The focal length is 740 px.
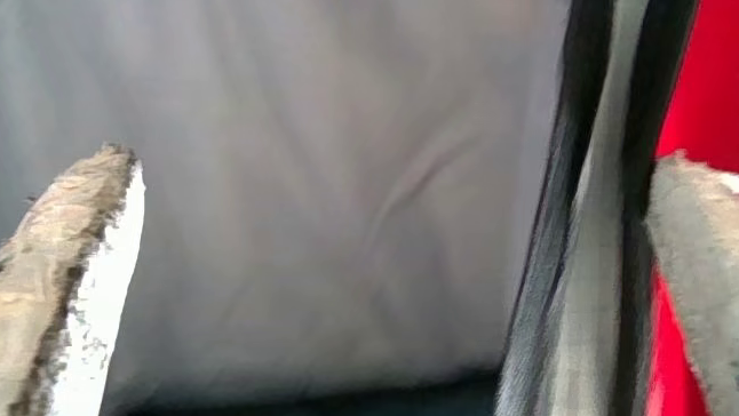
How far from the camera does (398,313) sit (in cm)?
28.3

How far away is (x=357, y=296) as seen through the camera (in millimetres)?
279

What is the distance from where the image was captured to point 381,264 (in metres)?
0.274

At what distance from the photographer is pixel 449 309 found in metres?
0.285

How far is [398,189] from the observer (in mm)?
263

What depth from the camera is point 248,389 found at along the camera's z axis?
296 mm

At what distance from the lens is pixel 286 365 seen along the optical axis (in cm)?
29.1

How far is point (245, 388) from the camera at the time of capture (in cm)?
29.6
